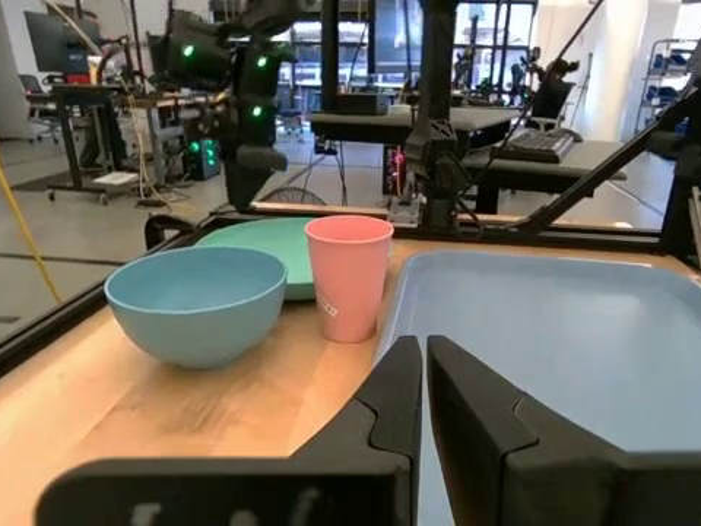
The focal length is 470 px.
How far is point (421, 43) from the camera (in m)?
0.664
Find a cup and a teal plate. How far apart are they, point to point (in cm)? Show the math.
Cup: pixel (343, 260), depth ≈ 42.4 cm
Teal plate: pixel (275, 235), depth ≈ 68.8 cm
Difference in the image plane ≈ 12.4 cm
Depth difference = 68.8 − 42.4 = 26.4 cm
Total distance = √(difference in the image plane² + depth difference²) = √(12.4² + 26.4²) = 29.2 cm
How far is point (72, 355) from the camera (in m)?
0.427
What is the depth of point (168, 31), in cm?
53.6
